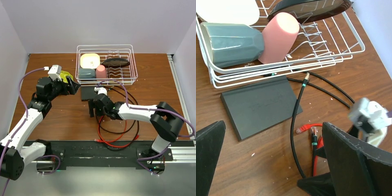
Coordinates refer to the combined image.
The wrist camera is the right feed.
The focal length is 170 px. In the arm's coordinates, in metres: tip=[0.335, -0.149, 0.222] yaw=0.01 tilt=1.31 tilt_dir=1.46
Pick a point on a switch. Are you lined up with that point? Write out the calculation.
Switch: pixel (260, 106)
Going straight down, the gripper lands at: (230, 152)
Error right in the picture ≈ 0.045 m
Error up in the picture ≈ 0.093 m
Picture right, in the arm's axes = (cos(yaw), sin(yaw)) = (cos(0.01), sin(0.01)) = (1.000, 0.010)
Picture up, in the arm's axes = (-sin(yaw), cos(yaw)) = (-0.010, 1.000)
Move = error right × picture right + error up × picture up = 0.045 × (1.000, 0.010) + 0.093 × (-0.010, 1.000) = (0.044, 0.093) m
Target = tip + move = (0.335, -0.149) + (0.044, 0.093) = (0.379, -0.056) m
Length of the move = √(0.044² + 0.093²) = 0.103 m
Lined up (within 0.02 m)? 0.103 ≥ 0.02, so no
